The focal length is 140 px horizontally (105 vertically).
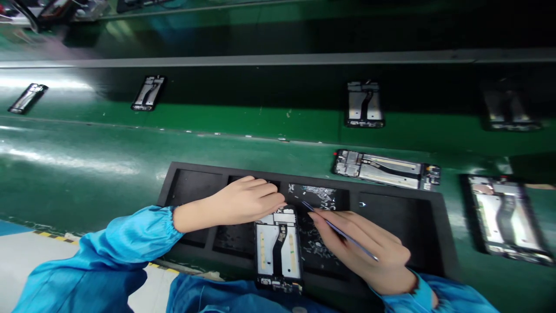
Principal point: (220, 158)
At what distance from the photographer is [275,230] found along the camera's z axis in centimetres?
24.3

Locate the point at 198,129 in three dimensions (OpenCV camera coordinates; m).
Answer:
(-0.059, -0.105, 0.372)

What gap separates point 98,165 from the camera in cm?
38.2

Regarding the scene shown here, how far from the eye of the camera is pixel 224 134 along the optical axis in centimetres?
35.4

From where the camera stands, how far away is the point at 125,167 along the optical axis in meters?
0.364

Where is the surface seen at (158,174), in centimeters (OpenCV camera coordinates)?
(-15.5, 5.0, 34.4)

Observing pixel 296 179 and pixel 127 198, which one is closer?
pixel 296 179

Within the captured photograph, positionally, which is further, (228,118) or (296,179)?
(228,118)

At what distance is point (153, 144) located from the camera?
1.213 ft

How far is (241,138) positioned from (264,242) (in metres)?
0.278

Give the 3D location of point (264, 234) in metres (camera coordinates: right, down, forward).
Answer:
(0.078, 0.176, 0.245)

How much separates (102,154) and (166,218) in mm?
321

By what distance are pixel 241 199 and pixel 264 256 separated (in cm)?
14.8

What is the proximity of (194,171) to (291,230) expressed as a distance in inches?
9.07

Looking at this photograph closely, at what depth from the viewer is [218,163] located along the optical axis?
324mm

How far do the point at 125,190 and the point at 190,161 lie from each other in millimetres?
187

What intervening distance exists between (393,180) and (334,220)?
0.212 metres

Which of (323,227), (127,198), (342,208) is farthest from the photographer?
(127,198)

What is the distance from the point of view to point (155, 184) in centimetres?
34.1

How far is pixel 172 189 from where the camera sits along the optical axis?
12.48 inches

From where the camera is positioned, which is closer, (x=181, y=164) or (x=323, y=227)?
(x=323, y=227)

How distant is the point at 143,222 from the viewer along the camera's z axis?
0.747 ft

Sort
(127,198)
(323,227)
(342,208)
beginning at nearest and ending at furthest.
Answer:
(323,227), (342,208), (127,198)
